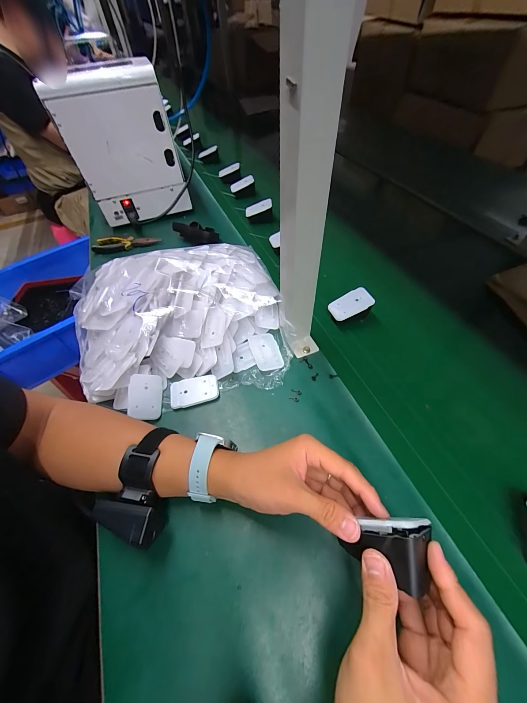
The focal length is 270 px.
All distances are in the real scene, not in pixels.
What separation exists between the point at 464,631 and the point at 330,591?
128 millimetres

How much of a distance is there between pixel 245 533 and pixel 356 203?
1.371 meters

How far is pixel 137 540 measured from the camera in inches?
9.77

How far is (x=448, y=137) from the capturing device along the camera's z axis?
1.172 meters

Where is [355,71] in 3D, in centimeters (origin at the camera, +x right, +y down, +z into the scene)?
(61.6, -187.3, 180.6)

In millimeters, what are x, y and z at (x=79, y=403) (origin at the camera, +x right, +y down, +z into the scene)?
(-226, 64, 332)

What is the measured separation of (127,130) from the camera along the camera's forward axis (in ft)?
1.882

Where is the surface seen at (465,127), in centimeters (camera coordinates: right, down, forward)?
(82.8, -91.8, 110.5)

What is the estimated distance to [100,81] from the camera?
0.506 metres

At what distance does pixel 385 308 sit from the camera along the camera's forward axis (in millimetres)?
482

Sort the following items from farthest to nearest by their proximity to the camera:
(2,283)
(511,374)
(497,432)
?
(2,283), (511,374), (497,432)

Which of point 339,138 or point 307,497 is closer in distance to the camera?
point 307,497

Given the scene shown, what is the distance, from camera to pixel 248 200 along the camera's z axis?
0.792m

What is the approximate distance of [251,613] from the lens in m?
0.254

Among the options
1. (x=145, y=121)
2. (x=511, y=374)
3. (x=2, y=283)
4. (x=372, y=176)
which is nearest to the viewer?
(x=511, y=374)

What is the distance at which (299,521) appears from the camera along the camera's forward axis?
0.294 meters

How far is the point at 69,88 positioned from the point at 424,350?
0.788 meters

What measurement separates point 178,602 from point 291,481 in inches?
6.85

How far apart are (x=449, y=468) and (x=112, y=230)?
33.36 inches

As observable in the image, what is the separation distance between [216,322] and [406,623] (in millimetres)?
380

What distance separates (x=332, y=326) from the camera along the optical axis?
0.463 m

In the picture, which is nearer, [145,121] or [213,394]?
[213,394]

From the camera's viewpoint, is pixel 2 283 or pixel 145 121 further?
pixel 2 283
